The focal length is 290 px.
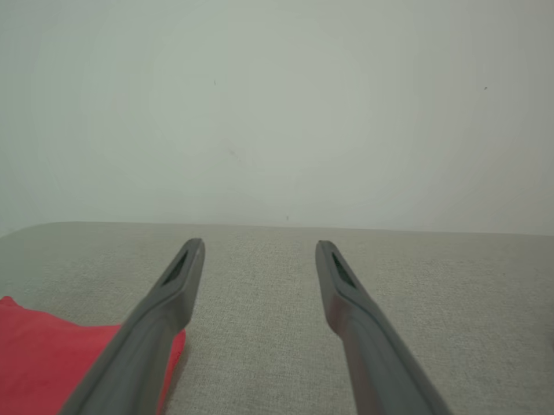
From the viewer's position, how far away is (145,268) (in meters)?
0.355

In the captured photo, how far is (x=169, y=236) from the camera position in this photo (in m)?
0.436

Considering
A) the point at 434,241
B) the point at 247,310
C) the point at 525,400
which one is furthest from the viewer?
the point at 434,241

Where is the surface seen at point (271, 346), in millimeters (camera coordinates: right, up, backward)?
(-5, -116, -237)

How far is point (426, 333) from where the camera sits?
0.244m

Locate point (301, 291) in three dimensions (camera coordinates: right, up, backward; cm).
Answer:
(2.5, -8.8, -29.9)

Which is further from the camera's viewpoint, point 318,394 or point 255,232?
point 255,232

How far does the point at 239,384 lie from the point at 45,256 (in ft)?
1.295

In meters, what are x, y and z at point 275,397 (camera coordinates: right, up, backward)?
(-0.001, -0.135, -0.200)

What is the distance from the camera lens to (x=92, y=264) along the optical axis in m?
0.379

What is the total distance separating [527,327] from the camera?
24.7 centimetres

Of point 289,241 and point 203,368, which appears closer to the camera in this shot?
point 203,368

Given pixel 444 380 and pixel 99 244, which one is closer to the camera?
pixel 444 380

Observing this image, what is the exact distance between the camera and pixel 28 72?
0.634 metres

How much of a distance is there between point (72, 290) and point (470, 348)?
1.343 feet

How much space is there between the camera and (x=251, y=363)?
22.4cm

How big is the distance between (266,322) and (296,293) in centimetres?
4.9

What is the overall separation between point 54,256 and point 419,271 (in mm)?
511

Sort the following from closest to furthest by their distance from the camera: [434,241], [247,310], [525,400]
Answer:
[525,400] < [247,310] < [434,241]

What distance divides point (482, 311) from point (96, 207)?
83.1 centimetres

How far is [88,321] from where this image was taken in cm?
27.3

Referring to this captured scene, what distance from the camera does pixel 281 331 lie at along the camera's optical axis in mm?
250

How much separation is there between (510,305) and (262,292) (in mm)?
238
